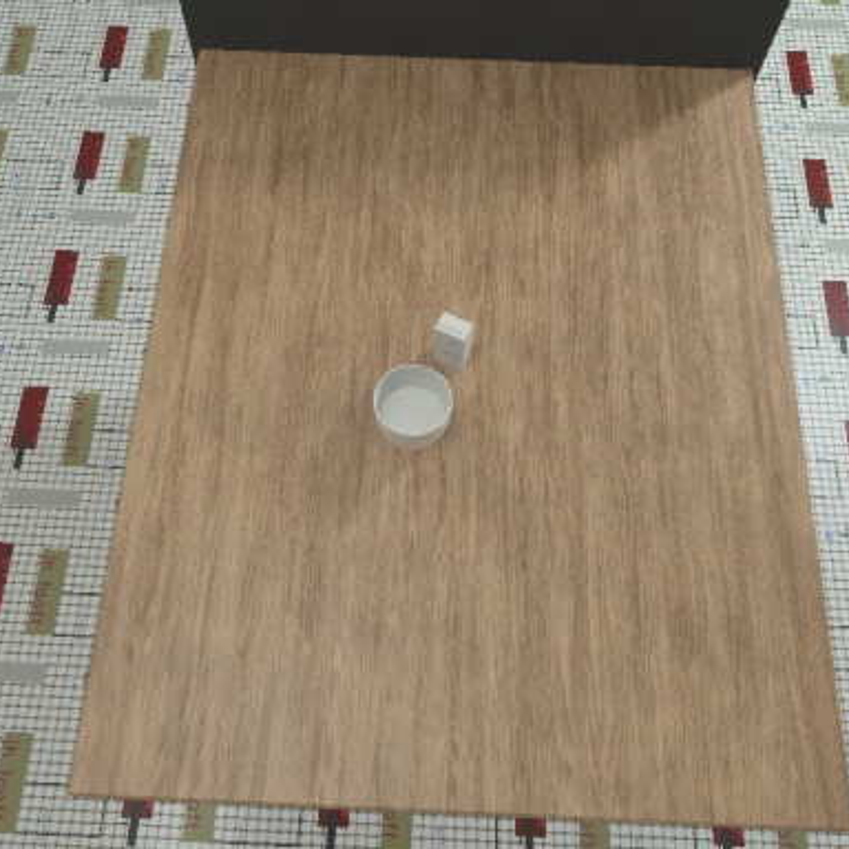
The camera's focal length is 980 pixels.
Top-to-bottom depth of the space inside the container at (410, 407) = 43 mm
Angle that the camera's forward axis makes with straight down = 25 deg
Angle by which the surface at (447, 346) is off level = 89 deg
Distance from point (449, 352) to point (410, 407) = 73 mm
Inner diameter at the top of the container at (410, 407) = 79 mm
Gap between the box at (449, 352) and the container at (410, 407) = 35 mm
